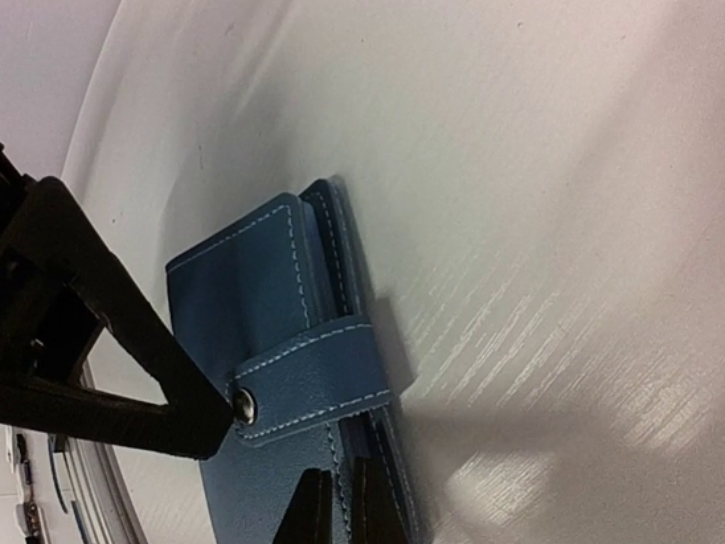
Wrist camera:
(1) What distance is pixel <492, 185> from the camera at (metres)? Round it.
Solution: about 0.09 m
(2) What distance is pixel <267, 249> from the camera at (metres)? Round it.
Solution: about 0.12 m
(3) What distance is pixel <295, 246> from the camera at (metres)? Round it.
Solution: about 0.12 m
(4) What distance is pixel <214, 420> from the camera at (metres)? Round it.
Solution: about 0.11 m
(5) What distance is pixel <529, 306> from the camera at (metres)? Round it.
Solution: about 0.09 m
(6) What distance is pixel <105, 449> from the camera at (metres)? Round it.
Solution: about 0.27 m
